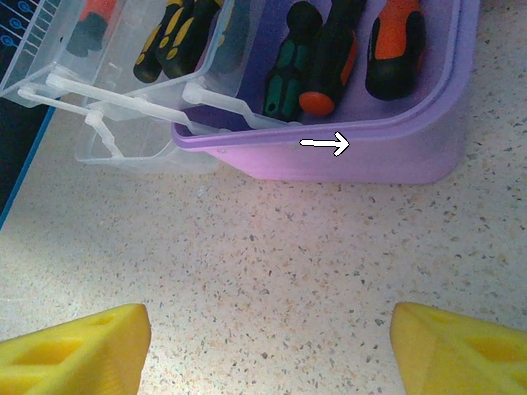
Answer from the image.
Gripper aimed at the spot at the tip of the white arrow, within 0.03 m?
No
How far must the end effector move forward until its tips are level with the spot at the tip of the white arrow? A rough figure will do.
0.05 m
